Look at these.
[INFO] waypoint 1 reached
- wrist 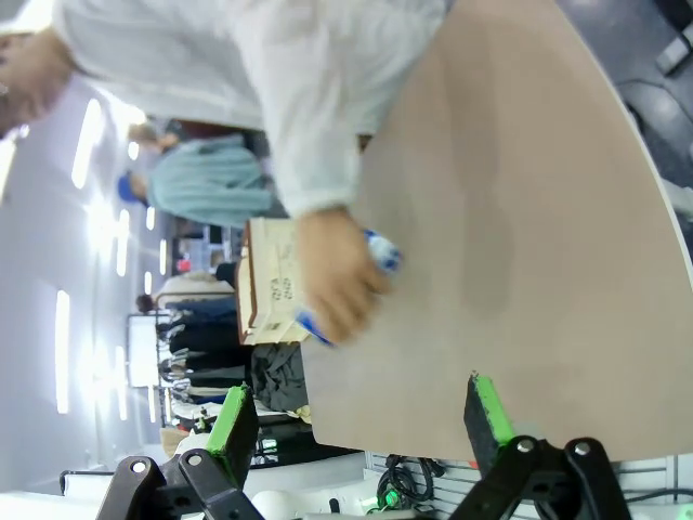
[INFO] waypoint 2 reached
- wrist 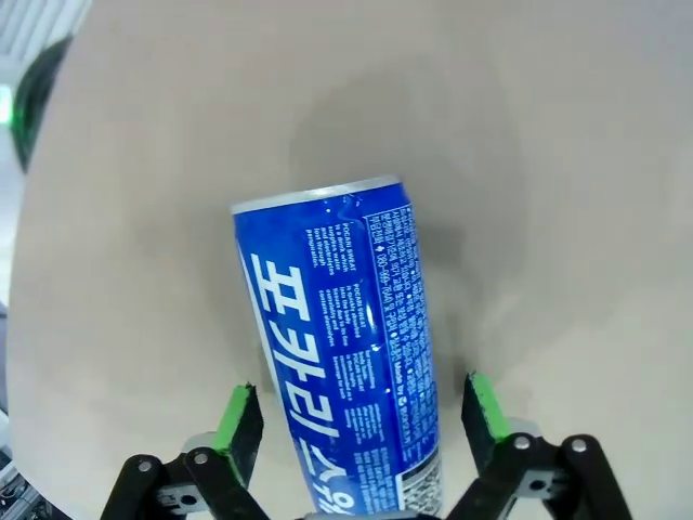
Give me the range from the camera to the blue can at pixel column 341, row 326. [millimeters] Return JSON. {"value_mm": 98}
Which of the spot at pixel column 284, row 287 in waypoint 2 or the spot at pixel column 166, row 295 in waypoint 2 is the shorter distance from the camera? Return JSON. {"value": "spot at pixel column 284, row 287 in waypoint 2"}
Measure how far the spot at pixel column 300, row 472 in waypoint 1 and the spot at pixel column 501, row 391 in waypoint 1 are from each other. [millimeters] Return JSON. {"value_mm": 1574}
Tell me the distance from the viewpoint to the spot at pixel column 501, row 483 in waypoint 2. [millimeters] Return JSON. {"value_mm": 81}
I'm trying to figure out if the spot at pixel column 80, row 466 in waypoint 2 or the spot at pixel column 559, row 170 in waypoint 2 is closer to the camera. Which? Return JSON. {"value": "spot at pixel column 559, row 170 in waypoint 2"}
